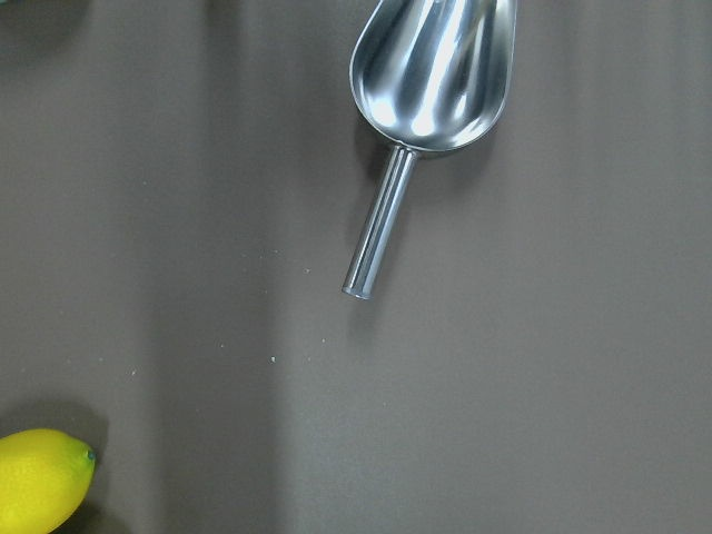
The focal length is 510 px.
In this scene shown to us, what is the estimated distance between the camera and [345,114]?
0.359 m

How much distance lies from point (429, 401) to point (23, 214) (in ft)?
1.030

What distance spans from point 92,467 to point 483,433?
0.268 meters

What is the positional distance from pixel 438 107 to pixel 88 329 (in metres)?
0.285

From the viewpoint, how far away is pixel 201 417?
366 mm

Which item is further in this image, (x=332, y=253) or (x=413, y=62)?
(x=332, y=253)

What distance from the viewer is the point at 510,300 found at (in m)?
0.366

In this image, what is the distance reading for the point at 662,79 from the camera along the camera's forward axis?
1.184 feet

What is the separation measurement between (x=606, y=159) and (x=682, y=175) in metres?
0.056

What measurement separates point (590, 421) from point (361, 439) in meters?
0.166

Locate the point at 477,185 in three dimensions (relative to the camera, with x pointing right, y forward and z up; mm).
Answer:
(85, 362, 56)

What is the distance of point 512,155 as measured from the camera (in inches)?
14.24

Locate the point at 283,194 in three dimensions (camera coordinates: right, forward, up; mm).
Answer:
(-52, 360, 50)

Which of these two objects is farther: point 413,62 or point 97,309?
point 97,309

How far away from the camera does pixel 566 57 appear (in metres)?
0.359

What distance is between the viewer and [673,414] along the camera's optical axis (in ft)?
1.217

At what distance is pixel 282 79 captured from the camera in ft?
1.171

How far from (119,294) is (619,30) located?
396 mm

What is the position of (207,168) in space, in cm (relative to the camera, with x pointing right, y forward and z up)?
(-10.4, 35.9, 6.7)

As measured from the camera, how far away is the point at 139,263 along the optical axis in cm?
36.0
